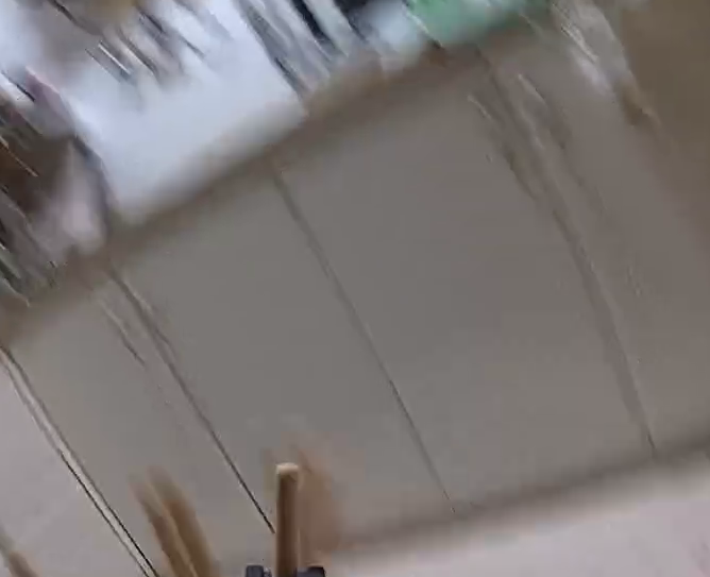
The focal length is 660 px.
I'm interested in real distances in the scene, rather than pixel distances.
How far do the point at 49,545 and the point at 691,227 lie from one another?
52.64 inches

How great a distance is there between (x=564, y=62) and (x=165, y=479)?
1074mm

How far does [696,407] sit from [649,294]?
0.695 ft

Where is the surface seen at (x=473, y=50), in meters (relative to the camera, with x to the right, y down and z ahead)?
(0.171, -0.344, 0.882)

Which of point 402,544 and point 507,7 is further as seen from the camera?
point 402,544

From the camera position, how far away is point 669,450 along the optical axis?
98.9 centimetres

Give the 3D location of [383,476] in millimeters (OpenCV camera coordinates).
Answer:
(53, 331, 1128)

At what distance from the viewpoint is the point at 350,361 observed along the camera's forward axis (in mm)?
1073

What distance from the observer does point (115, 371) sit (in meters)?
1.215

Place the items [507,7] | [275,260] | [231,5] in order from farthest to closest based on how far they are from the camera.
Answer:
1. [231,5]
2. [275,260]
3. [507,7]

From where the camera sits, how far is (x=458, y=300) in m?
1.001

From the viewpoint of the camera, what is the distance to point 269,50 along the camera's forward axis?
1.546 meters

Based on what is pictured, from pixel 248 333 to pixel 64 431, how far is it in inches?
21.96

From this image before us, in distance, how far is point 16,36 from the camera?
5.339ft

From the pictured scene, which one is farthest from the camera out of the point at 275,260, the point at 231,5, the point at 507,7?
the point at 231,5

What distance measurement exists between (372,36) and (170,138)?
57.4 cm

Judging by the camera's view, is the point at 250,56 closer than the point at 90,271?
No

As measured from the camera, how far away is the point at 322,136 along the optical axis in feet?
3.218

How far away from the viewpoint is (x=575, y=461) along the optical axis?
1.038 meters

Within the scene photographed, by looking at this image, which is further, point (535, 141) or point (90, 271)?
point (90, 271)

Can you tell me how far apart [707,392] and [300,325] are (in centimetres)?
67.8

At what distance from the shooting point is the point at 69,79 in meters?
1.640

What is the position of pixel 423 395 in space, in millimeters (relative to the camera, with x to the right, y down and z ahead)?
(113, 174, 1063)
